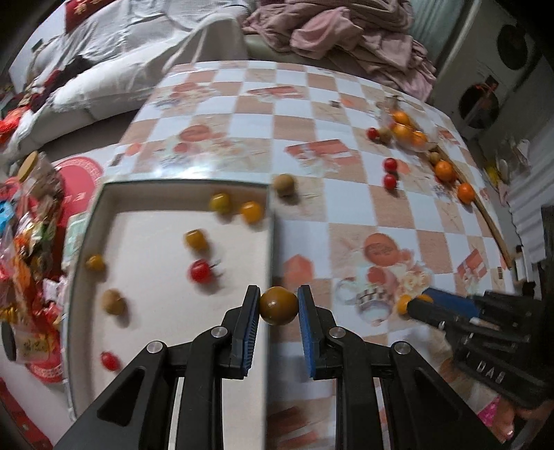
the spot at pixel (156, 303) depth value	17.9 cm
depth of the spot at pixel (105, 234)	19.9 cm
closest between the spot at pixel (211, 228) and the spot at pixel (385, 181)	the spot at pixel (211, 228)
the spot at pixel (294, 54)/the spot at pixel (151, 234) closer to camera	the spot at pixel (151, 234)
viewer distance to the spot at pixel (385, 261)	22.8 cm
